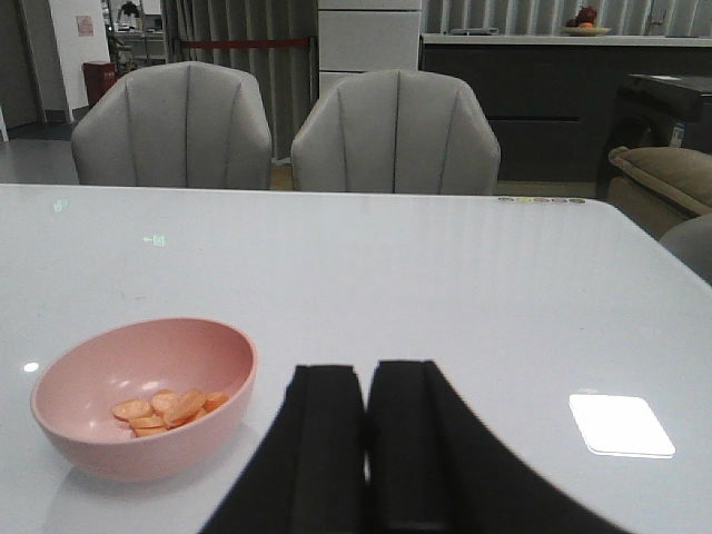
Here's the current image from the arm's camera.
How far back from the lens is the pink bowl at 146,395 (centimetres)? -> ~39.1 centimetres
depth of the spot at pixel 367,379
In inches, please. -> ~17.2 inches
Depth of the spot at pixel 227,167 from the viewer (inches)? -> ~53.6 inches
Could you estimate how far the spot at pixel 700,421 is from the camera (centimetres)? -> ~40.0 centimetres
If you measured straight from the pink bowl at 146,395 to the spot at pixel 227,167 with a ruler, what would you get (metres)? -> ~1.034 metres
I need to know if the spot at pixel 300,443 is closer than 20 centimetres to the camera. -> yep
